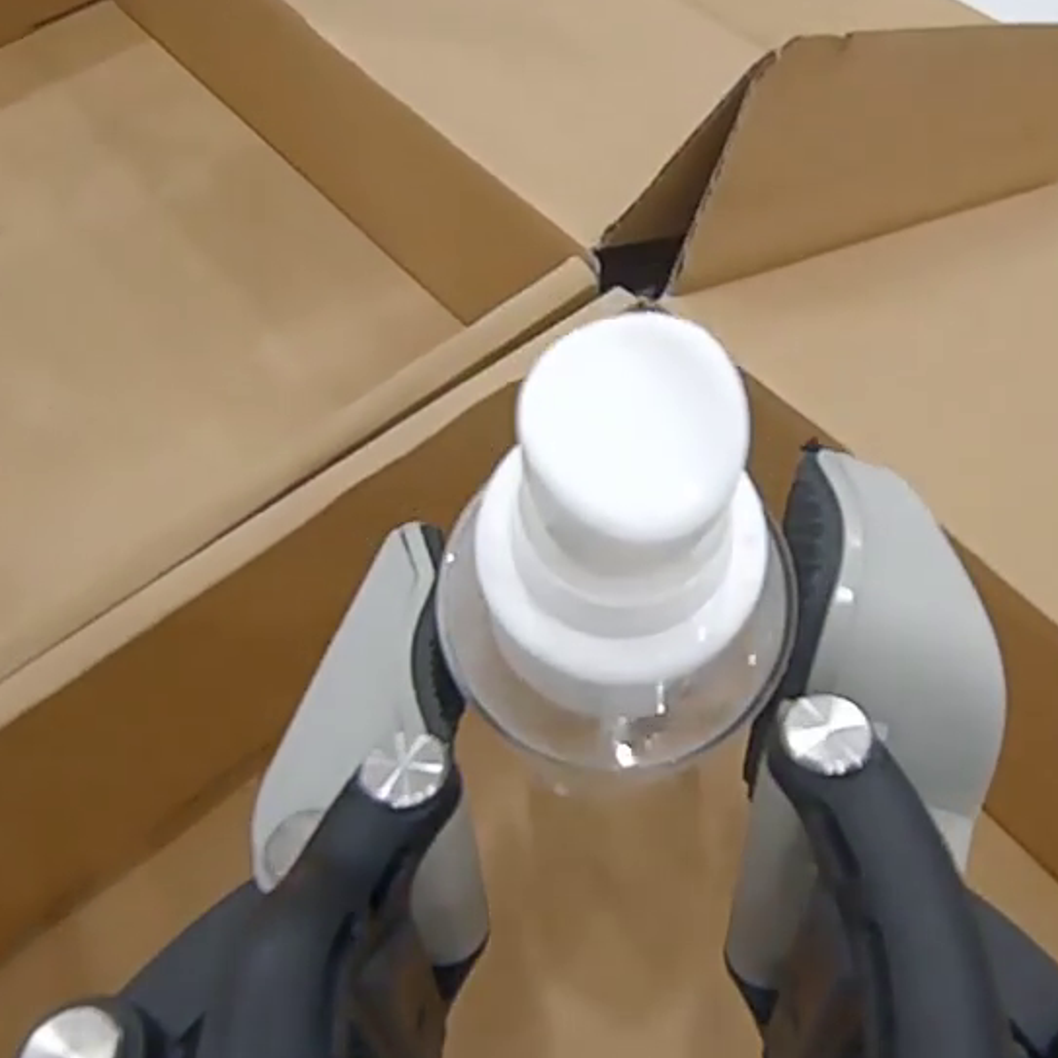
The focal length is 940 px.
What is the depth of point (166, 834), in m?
0.216
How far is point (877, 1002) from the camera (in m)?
0.068
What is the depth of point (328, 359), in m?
0.288
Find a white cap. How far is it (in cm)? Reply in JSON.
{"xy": [622, 536], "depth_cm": 7.7}
